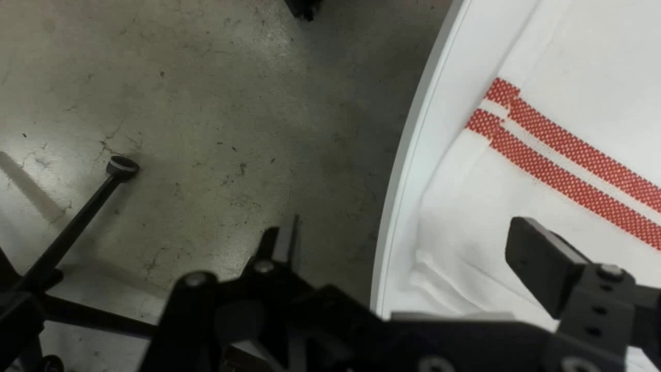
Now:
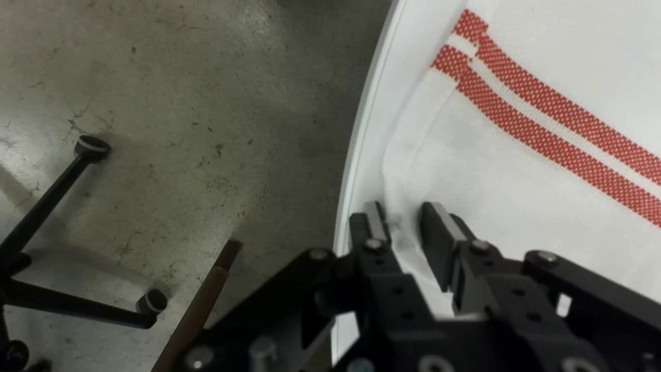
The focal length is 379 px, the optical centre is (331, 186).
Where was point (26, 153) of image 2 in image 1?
[60, 173]
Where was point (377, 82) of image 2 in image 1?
[418, 134]
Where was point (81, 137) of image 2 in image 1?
[113, 158]
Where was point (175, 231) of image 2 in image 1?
[200, 247]
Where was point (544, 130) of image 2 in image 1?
[577, 178]
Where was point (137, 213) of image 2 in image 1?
[163, 230]
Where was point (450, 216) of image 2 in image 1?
moved
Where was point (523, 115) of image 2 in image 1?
[559, 166]
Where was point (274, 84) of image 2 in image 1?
[296, 105]
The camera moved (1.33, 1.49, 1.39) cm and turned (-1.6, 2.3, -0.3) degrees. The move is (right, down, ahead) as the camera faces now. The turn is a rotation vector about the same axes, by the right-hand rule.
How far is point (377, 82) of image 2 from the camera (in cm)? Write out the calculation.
In image 1: (418, 134)
Lens distortion: small
Corrected for the turn = (418, 134) rotated by (1.6, -2.3, 0.3) degrees = (403, 124)
Disparity in y = 124 - 82 = 42 px
Pixels from centre = 124 - 186 = -62 px
Depth = (focal length × move down - pixels from centre × move ahead) / disparity = (379 × 1.49 - (-62) × 1.39) / 42 = (564.71 - (-86.18)) / 42 = 650.89 / 42 = 15.5 cm
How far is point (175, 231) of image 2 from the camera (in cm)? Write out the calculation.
In image 1: (200, 247)
Lens distortion: small
Corrected for the turn = (200, 247) rotated by (1.6, -2.3, 0.3) degrees = (183, 236)
Disparity in x = 183 - 175 = 8 px, too small to triangulate
Depth ≈ 92.6 cm
